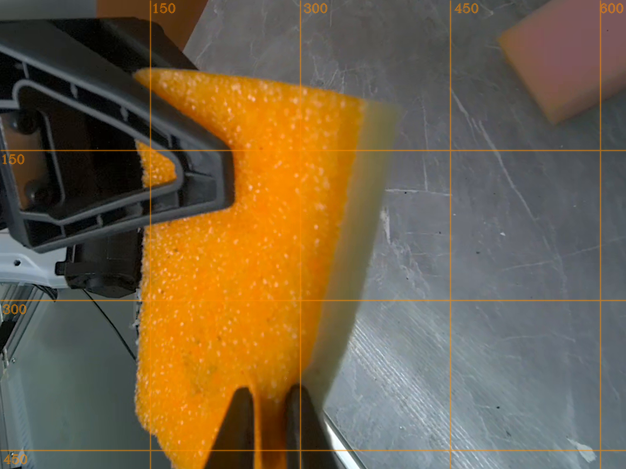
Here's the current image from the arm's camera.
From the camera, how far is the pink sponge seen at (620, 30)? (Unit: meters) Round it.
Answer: roughly 0.25 meters
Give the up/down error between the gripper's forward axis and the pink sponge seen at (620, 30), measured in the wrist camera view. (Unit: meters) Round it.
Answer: up: 0.06 meters
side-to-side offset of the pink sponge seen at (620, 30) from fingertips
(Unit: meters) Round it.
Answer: right: 0.23 meters
